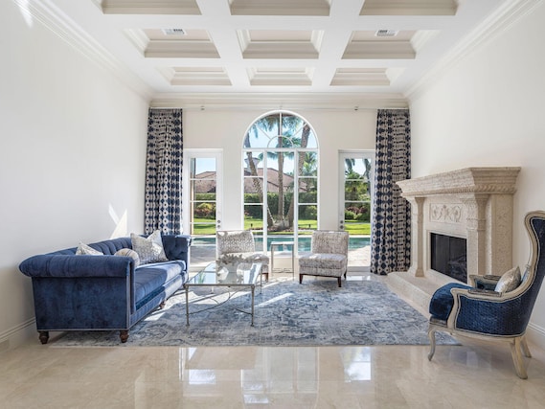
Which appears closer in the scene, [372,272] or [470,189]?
[470,189]

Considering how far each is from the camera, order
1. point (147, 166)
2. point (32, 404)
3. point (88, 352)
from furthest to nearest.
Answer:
point (147, 166)
point (88, 352)
point (32, 404)

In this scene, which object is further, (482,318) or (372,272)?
(372,272)

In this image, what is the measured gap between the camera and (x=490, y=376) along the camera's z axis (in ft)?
8.18

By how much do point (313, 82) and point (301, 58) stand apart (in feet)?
2.97

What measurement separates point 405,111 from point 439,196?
7.38 ft

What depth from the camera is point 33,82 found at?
3.36m

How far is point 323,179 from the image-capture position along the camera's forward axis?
623 centimetres

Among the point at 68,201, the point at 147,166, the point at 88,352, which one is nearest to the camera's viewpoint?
the point at 88,352

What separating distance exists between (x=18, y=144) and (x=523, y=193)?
193 inches

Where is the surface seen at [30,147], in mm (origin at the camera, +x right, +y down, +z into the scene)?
(-2382, -566, 3307)

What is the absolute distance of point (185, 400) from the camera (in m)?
2.26

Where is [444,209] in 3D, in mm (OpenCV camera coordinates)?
(2360, 65, 4412)

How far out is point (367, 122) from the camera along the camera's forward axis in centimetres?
620

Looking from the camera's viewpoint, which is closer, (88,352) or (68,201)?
(88,352)

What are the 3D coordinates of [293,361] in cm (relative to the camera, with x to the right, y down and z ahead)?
(18, 133, 277)

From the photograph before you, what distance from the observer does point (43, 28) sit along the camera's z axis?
3507 mm

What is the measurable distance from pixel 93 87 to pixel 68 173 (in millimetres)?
1306

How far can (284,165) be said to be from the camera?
252 inches

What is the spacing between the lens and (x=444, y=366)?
267 centimetres

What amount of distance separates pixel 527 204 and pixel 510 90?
1.21m

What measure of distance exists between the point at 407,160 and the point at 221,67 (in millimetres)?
3680

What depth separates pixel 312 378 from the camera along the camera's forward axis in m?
2.50
